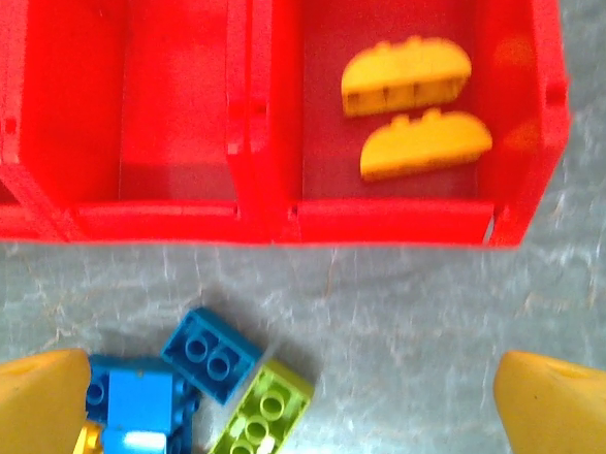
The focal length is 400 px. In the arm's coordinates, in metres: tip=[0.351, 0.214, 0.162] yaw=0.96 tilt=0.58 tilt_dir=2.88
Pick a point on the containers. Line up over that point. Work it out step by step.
Containers: pixel (155, 223)
Going straight down, the gripper lands at: (347, 301)
Error right in the image ≈ -0.096 m
Error up in the image ≈ 0.044 m
Image right, in the arm's axes = (cos(yaw), sin(yaw)) = (cos(0.96), sin(0.96)) = (0.574, 0.819)
Image up, in the arm's axes = (-sin(yaw), cos(yaw)) = (-0.819, 0.574)
Move = error right × image right + error up × image up = -0.096 × (0.574, 0.819) + 0.044 × (-0.819, 0.574) = (-0.091, -0.053) m
Target = tip + move = (0.351, 0.214) + (-0.091, -0.053) = (0.260, 0.161) m
Distance to move = √((-0.091)² + (-0.053)²) = 0.105 m
Lined up already (within 0.02 m)? 0.105 ≥ 0.02, so no
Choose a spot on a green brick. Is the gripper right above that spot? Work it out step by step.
Green brick: pixel (259, 419)
Going straight down, the gripper lands at: (347, 301)
Error right in the image ≈ -0.046 m
Error up in the image ≈ -0.062 m
Image right, in the arm's axes = (cos(yaw), sin(yaw)) = (cos(0.96), sin(0.96)) = (0.574, 0.819)
Image up, in the arm's axes = (-sin(yaw), cos(yaw)) = (-0.819, 0.574)
Move = error right × image right + error up × image up = -0.046 × (0.574, 0.819) + (-0.062) × (-0.819, 0.574) = (0.024, -0.073) m
Target = tip + move = (0.351, 0.214) + (0.024, -0.073) = (0.375, 0.141) m
Distance to move = √(0.024² + (-0.073)²) = 0.077 m
Lined up (within 0.02 m)? 0.077 ≥ 0.02, so no
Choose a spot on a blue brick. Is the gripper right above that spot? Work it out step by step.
Blue brick: pixel (211, 355)
Going straight down, the gripper lands at: (347, 301)
Error right in the image ≈ -0.075 m
Error up in the image ≈ -0.029 m
Image right, in the arm's axes = (cos(yaw), sin(yaw)) = (cos(0.96), sin(0.96)) = (0.574, 0.819)
Image up, in the arm's axes = (-sin(yaw), cos(yaw)) = (-0.819, 0.574)
Move = error right × image right + error up × image up = -0.075 × (0.574, 0.819) + (-0.029) × (-0.819, 0.574) = (-0.019, -0.078) m
Target = tip + move = (0.351, 0.214) + (-0.019, -0.078) = (0.332, 0.136) m
Distance to move = √((-0.019)² + (-0.078)²) = 0.080 m
Lined up (within 0.02 m)? 0.080 ≥ 0.02, so no
